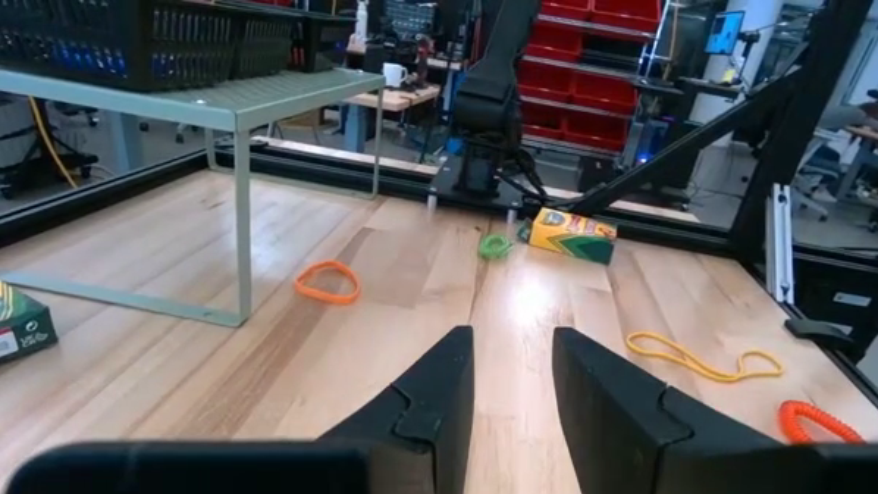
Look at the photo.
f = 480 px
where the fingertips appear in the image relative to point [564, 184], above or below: below
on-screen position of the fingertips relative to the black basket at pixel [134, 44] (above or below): below
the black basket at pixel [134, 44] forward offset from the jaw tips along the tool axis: 19.3 centimeters
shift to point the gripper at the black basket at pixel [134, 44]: left: 20.0 centimeters; up: 8.3 centimeters
